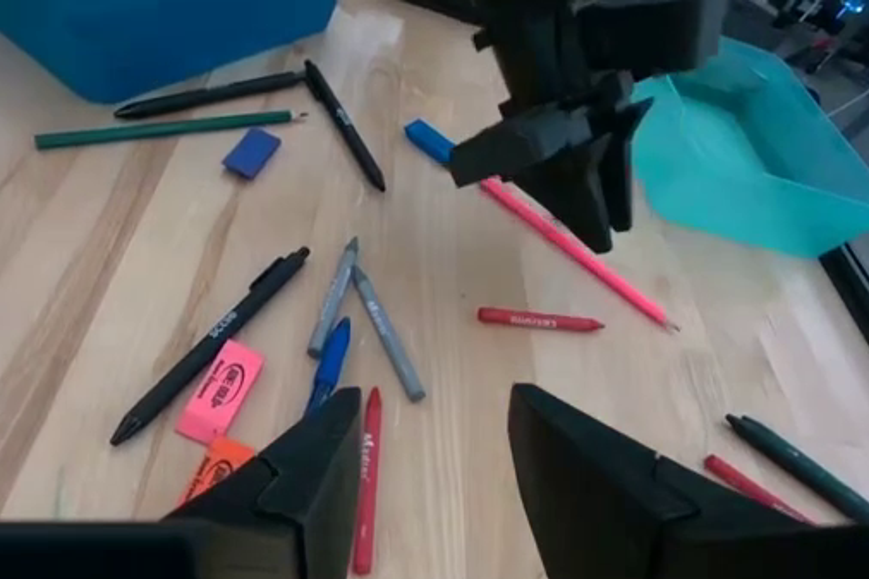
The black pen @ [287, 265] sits 0.31 m from the camera.
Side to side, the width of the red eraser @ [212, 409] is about 0.02 m.
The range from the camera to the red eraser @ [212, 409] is 0.25 m.
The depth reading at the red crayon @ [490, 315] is 0.33 m.
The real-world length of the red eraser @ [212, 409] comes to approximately 0.05 m.
